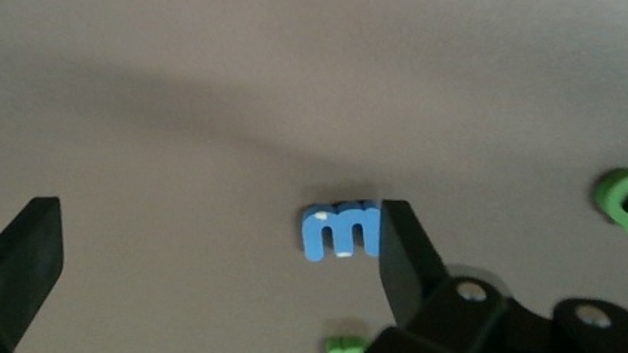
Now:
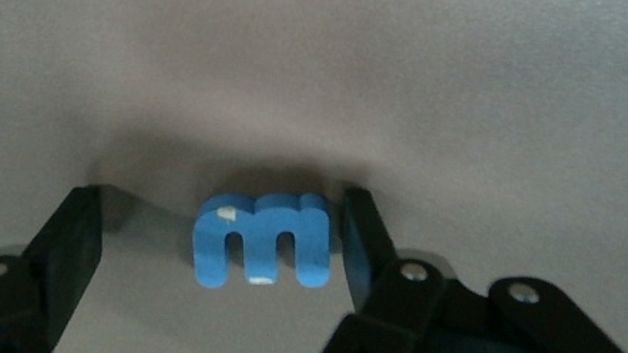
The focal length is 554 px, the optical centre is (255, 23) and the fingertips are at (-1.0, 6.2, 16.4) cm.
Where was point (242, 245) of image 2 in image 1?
[332, 233]
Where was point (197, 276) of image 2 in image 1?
[306, 255]
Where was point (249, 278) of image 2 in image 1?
[337, 253]
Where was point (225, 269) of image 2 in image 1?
[322, 249]
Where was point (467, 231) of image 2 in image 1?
[464, 216]
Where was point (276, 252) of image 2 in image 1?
[352, 237]
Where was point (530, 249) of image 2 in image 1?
[505, 226]
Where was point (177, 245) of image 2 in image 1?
[291, 236]
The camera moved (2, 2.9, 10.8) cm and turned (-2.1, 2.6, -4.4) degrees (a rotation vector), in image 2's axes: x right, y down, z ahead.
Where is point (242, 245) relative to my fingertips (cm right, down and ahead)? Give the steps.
In image 1: (332, 233)
Lens distortion: small
Without the rotation = (332, 233) rotated by (2.1, -2.6, 4.4) degrees = (290, 213)
Shift in x = 290 - 242 = 48 px
Pixels from centre = 290 - 255 = 35 px
Depth = (focal length * move right - pixels from centre * move ahead) / shift = (554 * 2 - 35 * 10.8) / 48 = (1108 - 378) / 48 = 730 / 48 = 15.2 cm
Right of the camera = (x - centre x) * depth / focal length = (242 - 255) * 15.2 / 554 = -0.4 cm
Down from the camera = (y - centre y) * depth / focal length = (245 - 23) * 15.2 / 554 = 6.1 cm
Offset = (right, down, depth) - fingertips = (-0.4, 6.1, 15.2) - (-1.0, 6.2, 16.4) = (0.6, -0.1, -1.2) cm
If I closed now, would that point be between the fingertips? yes
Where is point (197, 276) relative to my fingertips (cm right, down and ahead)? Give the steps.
In image 1: (306, 255)
Lens distortion: small
Without the rotation = (306, 255) rotated by (2.1, -2.6, 4.4) degrees = (263, 233)
Shift in x = 263 - 197 = 66 px
Pixels from centre = 263 - 255 = 8 px
Depth = (focal length * move right - pixels from centre * move ahead) / shift = (554 * 2 - 8 * 10.8) / 66 = (1108 - 86.4) / 66 = 1021.6 / 66 = 15.5 cm
Right of the camera = (x - centre x) * depth / focal length = (197 - 255) * 15.5 / 554 = -1.6 cm
Down from the camera = (y - centre y) * depth / focal length = (276 - 23) * 15.5 / 554 = 7.1 cm
Offset = (right, down, depth) - fingertips = (-1.6, 7.1, 15.5) - (-1.0, 6.2, 16.4) = (-0.6, 0.9, -0.9) cm
If I closed now, would that point be between the fingertips? yes
